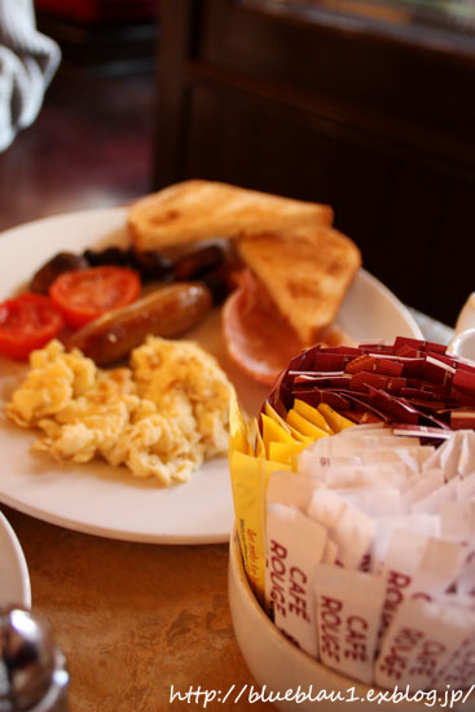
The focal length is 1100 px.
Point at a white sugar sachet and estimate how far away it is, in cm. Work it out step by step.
Pixel: (293, 572)
Endpoints: (287, 506), (302, 649)
Size in pixels = √((302 − 287)² + (649 − 506)²) = 144 px
Actual size ≈ 5.1 cm
Depth = focal length × actual size ÷ size in pixels = 1100 × 5.1 ÷ 144 = 39.0 cm
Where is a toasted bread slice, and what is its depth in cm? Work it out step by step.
Pixel: (214, 214)
Endpoints: (128, 219), (330, 209)
Size in pixels = √((330 − 128)² + (219 − 209)²) = 202 px
Actual size ≈ 14.8 cm
Depth = focal length × actual size ÷ size in pixels = 1100 × 14.8 ÷ 202 = 80.6 cm
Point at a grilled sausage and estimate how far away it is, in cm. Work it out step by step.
Pixel: (143, 321)
Endpoints: (69, 347), (210, 293)
Size in pixels = √((210 − 69)² + (347 − 293)²) = 151 px
Actual size ≈ 9.1 cm
Depth = focal length × actual size ÷ size in pixels = 1100 × 9.1 ÷ 151 = 66.3 cm
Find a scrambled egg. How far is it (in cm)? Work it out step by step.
Pixel: (127, 407)
Endpoints: (11, 401), (225, 414)
Size in pixels = √((225 − 11)² + (414 − 401)²) = 214 px
Actual size ≈ 11.0 cm
Depth = focal length × actual size ÷ size in pixels = 1100 × 11.0 ÷ 214 = 56.5 cm
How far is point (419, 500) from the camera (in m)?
0.390
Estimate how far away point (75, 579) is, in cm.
48.8
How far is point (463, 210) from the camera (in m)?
1.074
